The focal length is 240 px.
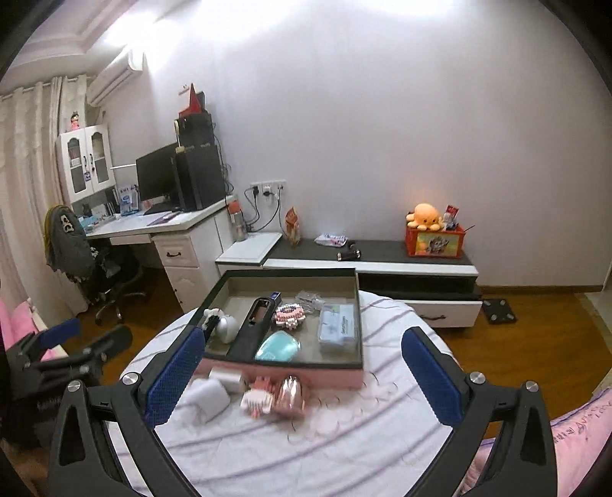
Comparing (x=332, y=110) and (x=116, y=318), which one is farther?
(x=116, y=318)

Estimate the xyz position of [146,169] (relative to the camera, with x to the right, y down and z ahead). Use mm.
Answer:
(-1177, -701, 1405)

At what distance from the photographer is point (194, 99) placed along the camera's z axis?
1.031m

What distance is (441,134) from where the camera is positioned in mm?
1022

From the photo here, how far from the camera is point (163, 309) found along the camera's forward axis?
1639mm

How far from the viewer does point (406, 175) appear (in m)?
1.203

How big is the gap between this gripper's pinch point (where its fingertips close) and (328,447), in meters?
0.203

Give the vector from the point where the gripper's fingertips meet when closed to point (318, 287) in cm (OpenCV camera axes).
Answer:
(3.4, 1.6, 35.4)

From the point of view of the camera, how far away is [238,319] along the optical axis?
1.432 ft

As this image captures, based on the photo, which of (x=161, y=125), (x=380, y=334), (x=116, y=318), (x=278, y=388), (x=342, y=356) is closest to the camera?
(x=278, y=388)

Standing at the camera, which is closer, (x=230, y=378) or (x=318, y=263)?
(x=230, y=378)

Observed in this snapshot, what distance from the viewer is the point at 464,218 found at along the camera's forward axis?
1.205 m

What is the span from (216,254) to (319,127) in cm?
96.3

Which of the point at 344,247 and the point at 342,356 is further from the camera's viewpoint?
the point at 344,247

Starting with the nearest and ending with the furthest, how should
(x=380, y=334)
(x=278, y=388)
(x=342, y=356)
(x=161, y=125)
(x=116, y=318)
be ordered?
(x=278, y=388), (x=342, y=356), (x=380, y=334), (x=161, y=125), (x=116, y=318)

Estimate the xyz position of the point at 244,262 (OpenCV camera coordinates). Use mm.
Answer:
(-314, 1, 1280)

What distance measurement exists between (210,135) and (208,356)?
4.551 feet

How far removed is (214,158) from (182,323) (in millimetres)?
1195

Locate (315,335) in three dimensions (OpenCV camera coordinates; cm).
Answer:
(2.4, 12.3, 38.5)

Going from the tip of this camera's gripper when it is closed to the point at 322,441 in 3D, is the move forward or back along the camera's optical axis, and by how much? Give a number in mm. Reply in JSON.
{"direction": "forward", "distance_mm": 92}

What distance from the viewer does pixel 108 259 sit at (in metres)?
1.389

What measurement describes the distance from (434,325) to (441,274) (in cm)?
31.4

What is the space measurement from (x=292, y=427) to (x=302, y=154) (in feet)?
4.435

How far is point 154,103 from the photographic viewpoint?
1.295m

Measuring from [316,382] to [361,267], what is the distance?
0.927 metres

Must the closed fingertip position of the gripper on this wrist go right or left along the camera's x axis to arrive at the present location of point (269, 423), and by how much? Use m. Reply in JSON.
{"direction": "left", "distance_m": 0.043}

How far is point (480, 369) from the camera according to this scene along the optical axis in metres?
0.868
